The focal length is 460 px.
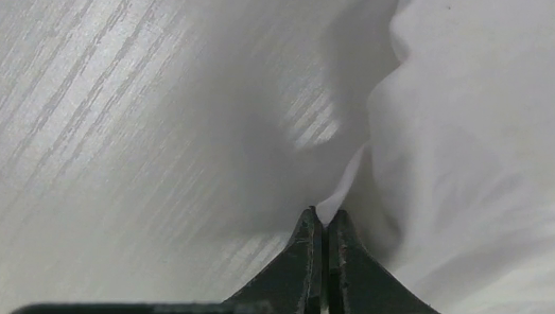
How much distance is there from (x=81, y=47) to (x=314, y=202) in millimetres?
79

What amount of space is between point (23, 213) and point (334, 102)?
0.309 ft

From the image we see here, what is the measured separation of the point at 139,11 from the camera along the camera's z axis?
12.3cm

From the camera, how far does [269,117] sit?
137 mm

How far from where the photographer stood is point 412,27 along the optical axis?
133 millimetres

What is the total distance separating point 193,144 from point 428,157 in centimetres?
7.5

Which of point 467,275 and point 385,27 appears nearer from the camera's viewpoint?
point 385,27

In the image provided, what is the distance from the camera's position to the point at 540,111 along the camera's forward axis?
0.15 meters

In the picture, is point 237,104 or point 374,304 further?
point 237,104

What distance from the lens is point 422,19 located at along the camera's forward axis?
0.13 metres

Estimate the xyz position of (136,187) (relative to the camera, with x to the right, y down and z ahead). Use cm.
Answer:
(-4.0, 0.9, 13.8)

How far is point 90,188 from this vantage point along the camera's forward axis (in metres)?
0.14

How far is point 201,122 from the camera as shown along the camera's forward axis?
0.14m

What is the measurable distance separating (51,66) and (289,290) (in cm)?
8.7

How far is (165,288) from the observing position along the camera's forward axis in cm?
15.0

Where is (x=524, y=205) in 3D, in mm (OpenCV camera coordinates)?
(91, 18, 159)

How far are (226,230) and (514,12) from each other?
11.3 centimetres

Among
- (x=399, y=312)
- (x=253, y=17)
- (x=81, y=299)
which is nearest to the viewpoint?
(x=399, y=312)

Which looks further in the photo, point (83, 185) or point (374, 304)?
point (83, 185)

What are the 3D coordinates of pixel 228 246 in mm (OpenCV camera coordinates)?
(-15, 29, 149)

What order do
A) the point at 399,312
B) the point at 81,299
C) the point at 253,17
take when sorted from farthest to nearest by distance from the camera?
the point at 81,299, the point at 253,17, the point at 399,312

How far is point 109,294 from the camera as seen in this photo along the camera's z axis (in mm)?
149
